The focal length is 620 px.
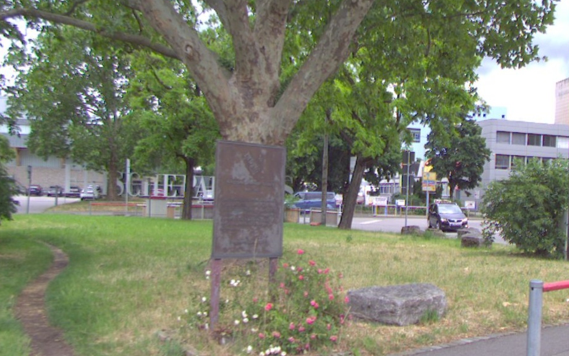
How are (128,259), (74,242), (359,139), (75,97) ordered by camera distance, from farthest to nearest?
(75,97), (359,139), (74,242), (128,259)

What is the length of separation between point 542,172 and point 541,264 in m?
4.68

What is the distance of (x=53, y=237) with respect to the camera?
1902 centimetres

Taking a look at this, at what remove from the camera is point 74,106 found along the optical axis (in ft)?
194

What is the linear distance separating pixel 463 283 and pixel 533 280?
1526mm

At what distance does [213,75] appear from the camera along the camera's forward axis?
9.30 m

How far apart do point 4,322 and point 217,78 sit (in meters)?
4.33

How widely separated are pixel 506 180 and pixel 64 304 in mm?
12632

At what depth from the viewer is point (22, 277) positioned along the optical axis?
981cm

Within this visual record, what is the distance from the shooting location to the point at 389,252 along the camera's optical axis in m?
15.4

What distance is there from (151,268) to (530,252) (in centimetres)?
1054

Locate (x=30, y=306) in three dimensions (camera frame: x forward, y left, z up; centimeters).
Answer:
(800, 314, -155)

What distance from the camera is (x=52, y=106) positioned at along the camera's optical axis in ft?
176

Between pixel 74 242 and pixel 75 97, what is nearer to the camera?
pixel 74 242

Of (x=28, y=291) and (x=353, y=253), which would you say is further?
(x=353, y=253)

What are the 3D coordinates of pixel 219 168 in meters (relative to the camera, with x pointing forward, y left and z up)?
(5.48, 0.55, 0.08)

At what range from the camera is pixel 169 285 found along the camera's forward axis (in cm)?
836

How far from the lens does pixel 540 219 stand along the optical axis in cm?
1525

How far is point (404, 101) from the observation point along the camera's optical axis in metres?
25.5

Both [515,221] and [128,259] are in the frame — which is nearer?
[128,259]

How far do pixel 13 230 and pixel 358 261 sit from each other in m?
13.9

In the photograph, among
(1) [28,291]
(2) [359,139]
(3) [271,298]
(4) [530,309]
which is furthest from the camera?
(2) [359,139]

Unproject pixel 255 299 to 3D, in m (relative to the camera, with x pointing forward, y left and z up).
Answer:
(5.58, 0.25, -1.05)
